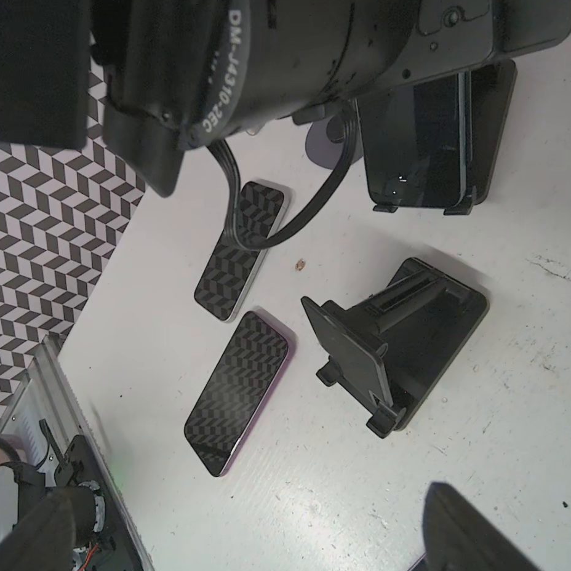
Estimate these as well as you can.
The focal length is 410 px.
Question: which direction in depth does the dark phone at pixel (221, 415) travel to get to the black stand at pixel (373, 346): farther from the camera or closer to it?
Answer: Closer

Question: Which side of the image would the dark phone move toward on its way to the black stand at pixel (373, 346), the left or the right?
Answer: Right

